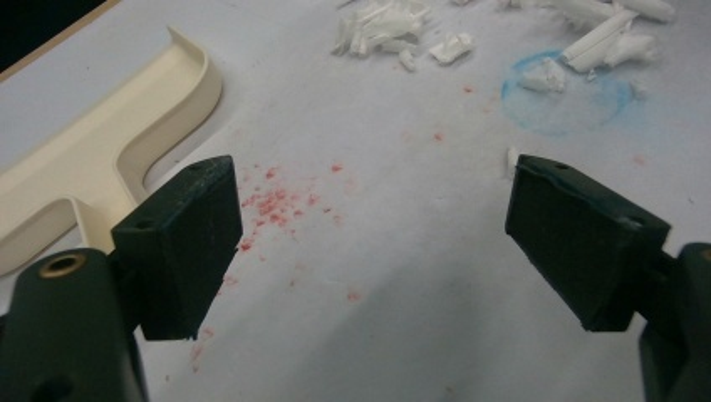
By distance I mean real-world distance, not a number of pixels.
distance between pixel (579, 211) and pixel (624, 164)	7cm.
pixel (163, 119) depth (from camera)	19cm.
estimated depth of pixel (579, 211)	8cm.
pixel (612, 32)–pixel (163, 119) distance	21cm.
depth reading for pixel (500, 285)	12cm.
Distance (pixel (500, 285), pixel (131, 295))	10cm.
